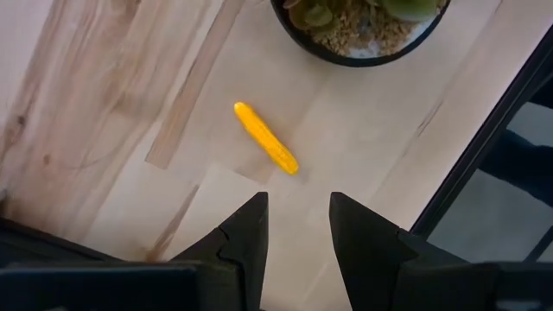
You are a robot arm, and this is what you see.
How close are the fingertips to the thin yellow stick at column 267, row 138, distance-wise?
Approx. 9.9 cm

